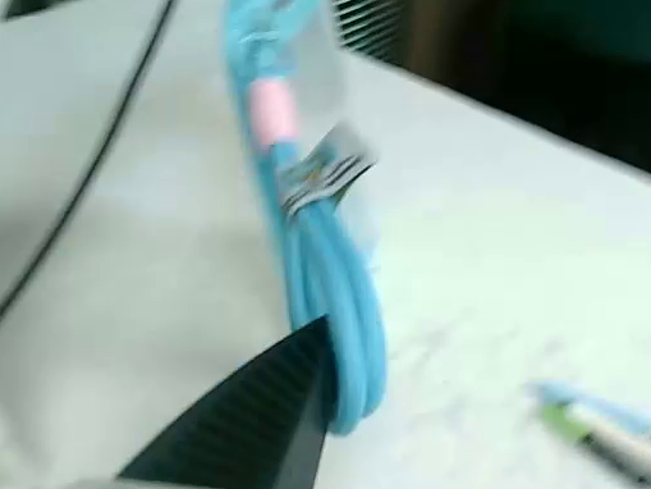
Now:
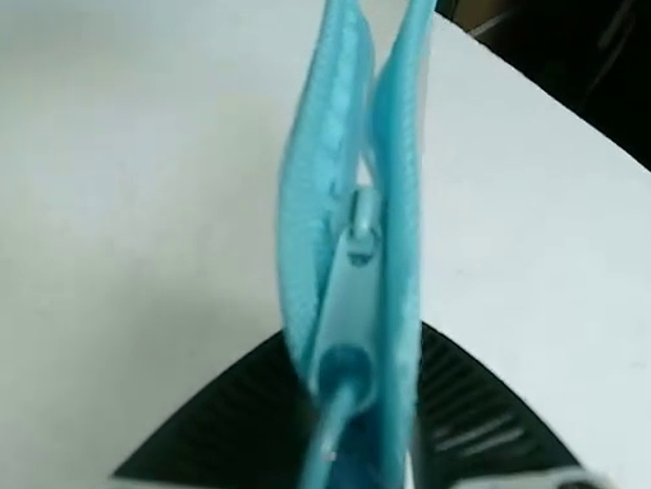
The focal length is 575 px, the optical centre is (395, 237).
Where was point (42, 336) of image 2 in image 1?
[132, 276]
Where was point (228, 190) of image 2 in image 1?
[241, 173]
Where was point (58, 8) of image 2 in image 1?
[92, 81]
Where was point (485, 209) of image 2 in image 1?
[432, 159]
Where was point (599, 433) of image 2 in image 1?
[540, 281]
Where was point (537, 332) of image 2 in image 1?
[485, 228]
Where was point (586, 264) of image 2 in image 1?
[514, 182]
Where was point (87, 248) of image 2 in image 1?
[150, 222]
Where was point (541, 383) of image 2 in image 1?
[493, 258]
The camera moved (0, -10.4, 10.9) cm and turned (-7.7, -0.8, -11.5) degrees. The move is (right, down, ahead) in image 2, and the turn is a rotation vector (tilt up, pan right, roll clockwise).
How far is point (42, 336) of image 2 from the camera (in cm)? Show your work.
Match in image 1: (132, 276)
Lens distortion: small
Without the rotation = (132, 276) rotated by (7.7, 0.8, 11.5) degrees = (145, 147)
Disparity in y = 147 - 336 = -189 px
Pixels from centre = 147 - 237 = -90 px
Depth = (focal length * move down - pixels from centre * move ahead) / disparity = (575 * (-10.4) - (-90) * 10.9) / (-189) = (-5980 - (-981)) / (-189) = -4999 / (-189) = 26.4 cm
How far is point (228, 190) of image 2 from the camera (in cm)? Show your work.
Match in image 1: (241, 173)
Lens distortion: small
Without the rotation = (241, 173) rotated by (7.7, 0.8, 11.5) degrees = (269, 64)
Disparity in y = 64 - 190 = -126 px
Pixels from centre = 64 - 237 = -173 px
Depth = (focal length * move down - pixels from centre * move ahead) / disparity = (575 * (-10.4) - (-173) * 10.9) / (-126) = (-5980 - (-1885.7)) / (-126) = -4094.3 / (-126) = 32.5 cm
